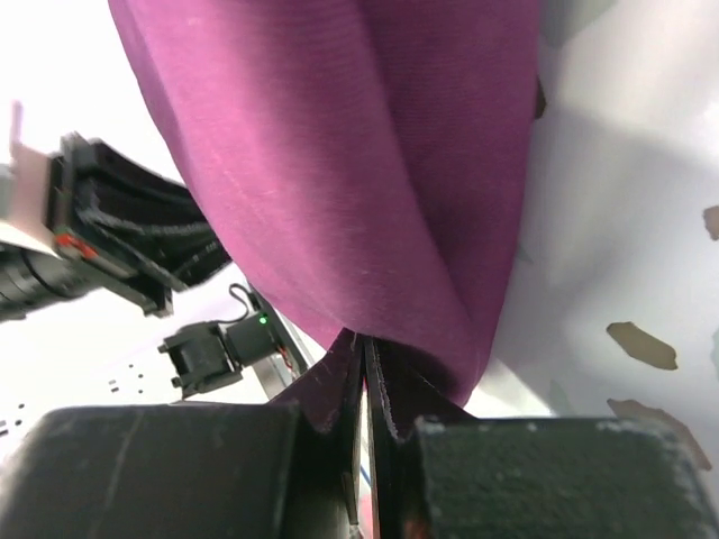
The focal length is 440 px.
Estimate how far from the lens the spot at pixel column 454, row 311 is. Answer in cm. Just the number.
11.4
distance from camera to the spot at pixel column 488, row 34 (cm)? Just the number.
7.5
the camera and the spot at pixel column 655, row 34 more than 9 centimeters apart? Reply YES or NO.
NO
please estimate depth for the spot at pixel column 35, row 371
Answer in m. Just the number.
0.761
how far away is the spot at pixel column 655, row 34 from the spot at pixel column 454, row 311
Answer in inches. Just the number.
2.8
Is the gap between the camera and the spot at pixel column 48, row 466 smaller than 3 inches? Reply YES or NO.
YES
